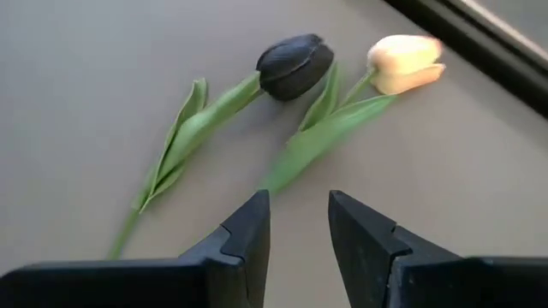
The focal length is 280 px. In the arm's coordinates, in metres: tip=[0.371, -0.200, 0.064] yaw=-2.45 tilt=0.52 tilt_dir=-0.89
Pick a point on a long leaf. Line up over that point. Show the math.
Long leaf: pixel (312, 141)
Going straight down, the gripper lands at: (295, 201)
Offset right in the image ≈ 0.009 m
Offset up in the image ≈ 0.035 m
Image right, in the arm's axes = (cos(yaw), sin(yaw)) = (cos(-2.45), sin(-2.45)) = (-0.770, -0.638)
Image up, in the arm's axes = (-sin(yaw), cos(yaw)) = (0.638, -0.770)
Move = offset right × image right + offset up × image up = 0.009 × (-0.770, -0.638) + 0.035 × (0.638, -0.770) = (0.015, -0.033) m
Goal = tip + move = (0.371, -0.200) + (0.015, -0.033) = (0.386, -0.233) m
Length of the move = √(0.015² + (-0.033)²) = 0.036 m
Lined up before the move (within 0.02 m)? 0.036 ≥ 0.02, so no
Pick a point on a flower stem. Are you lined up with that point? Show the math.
Flower stem: pixel (362, 82)
Going straight down, the gripper lands at: (295, 201)
Offset right in the image ≈ 0.043 m
Offset up in the image ≈ 0.075 m
Image right, in the arm's axes = (cos(yaw), sin(yaw)) = (cos(-2.45), sin(-2.45)) = (-0.770, -0.638)
Image up, in the arm's axes = (-sin(yaw), cos(yaw)) = (0.638, -0.770)
Move = offset right × image right + offset up × image up = 0.043 × (-0.770, -0.638) + 0.075 × (0.638, -0.770) = (0.015, -0.085) m
Goal = tip + move = (0.371, -0.200) + (0.015, -0.085) = (0.386, -0.285) m
Length of the move = √(0.015² + (-0.085)²) = 0.086 m
Lined up (within 0.02 m)? 0.086 ≥ 0.02, so no
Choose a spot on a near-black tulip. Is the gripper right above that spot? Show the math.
Near-black tulip: pixel (294, 63)
Going straight down, the gripper lands at: (295, 201)
Offset right in the image ≈ -0.002 m
Offset up in the image ≈ 0.077 m
Image right, in the arm's axes = (cos(yaw), sin(yaw)) = (cos(-2.45), sin(-2.45)) = (-0.770, -0.638)
Image up, in the arm's axes = (-sin(yaw), cos(yaw)) = (0.638, -0.770)
Move = offset right × image right + offset up × image up = -0.002 × (-0.770, -0.638) + 0.077 × (0.638, -0.770) = (0.051, -0.058) m
Goal = tip + move = (0.371, -0.200) + (0.051, -0.058) = (0.422, -0.258) m
Length of the move = √(0.051² + (-0.058)²) = 0.077 m
Lined up (within 0.02 m)? 0.077 ≥ 0.02, so no
